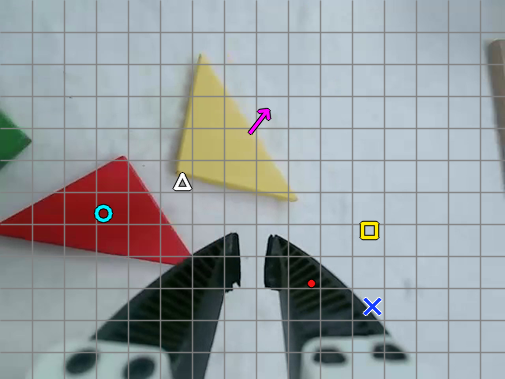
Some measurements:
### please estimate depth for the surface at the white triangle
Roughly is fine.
19 centimeters.

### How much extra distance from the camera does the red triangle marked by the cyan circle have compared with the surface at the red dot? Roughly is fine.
7 centimeters.

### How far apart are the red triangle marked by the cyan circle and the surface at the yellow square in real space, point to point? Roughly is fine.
16 centimeters.

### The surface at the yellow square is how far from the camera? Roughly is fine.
23 centimeters.

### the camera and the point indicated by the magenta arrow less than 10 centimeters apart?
Nope.

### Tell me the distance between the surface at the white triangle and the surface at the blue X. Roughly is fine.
14 centimeters.

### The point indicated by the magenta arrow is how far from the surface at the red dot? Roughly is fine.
13 centimeters.

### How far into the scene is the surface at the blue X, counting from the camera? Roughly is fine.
22 centimeters.

